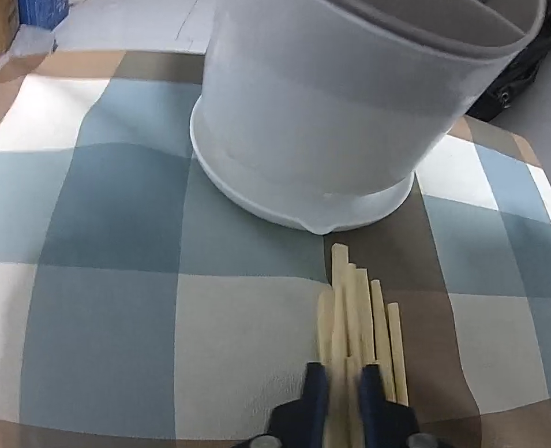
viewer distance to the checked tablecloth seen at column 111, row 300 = 147 mm
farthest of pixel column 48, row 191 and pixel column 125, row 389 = pixel column 48, row 191
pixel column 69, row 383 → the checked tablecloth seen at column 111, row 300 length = 42 mm
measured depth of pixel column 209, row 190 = 180 mm
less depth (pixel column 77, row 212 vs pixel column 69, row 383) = pixel column 69, row 383
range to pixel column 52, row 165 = 179 mm
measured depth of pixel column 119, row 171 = 180 mm
